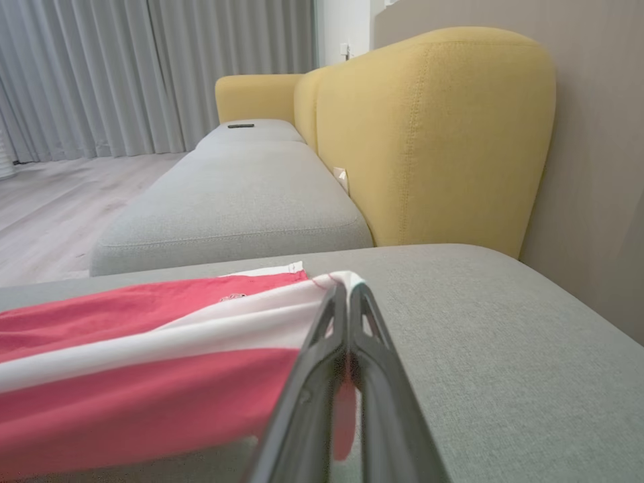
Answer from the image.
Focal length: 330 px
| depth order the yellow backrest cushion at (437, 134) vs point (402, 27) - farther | Point (402, 27). |
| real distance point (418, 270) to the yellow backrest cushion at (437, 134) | 274 millimetres. |
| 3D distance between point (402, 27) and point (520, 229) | 1068 millimetres. |
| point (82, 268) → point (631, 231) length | 1608 millimetres. |
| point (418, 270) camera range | 415 millimetres. |
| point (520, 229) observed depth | 663 millimetres. |
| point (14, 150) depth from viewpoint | 3359 millimetres. |
